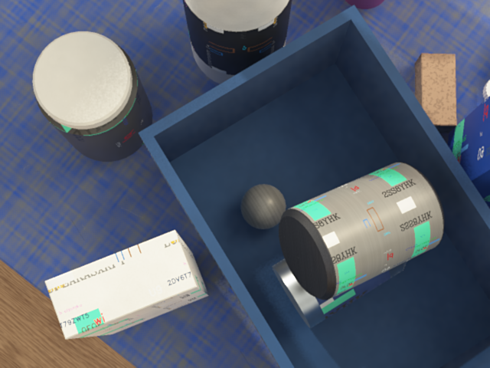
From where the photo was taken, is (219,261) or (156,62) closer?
(219,261)

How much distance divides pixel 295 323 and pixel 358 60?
0.237 meters

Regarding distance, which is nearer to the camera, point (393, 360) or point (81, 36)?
point (81, 36)

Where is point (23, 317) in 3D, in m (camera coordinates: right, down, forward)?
(-0.373, 0.223, 1.420)

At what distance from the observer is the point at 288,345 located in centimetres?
74.7

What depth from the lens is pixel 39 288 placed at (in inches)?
29.82

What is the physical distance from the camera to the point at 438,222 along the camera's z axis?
641mm

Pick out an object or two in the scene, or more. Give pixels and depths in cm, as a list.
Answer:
- box [126, 287]: 55.9 cm
- jar [92, 95]: 64.3 cm

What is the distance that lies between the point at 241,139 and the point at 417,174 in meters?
0.191

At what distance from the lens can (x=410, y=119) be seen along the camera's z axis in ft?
2.210

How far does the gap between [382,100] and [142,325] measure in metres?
0.288

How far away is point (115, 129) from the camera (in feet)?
2.193

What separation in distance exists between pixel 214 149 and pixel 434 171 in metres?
0.202

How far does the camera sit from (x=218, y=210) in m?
0.766

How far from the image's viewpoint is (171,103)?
0.784m

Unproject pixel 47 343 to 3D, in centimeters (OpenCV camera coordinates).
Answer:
(-33.0, 26.6, 141.3)

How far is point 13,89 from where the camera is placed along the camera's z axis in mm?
786

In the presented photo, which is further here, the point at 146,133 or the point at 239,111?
the point at 239,111
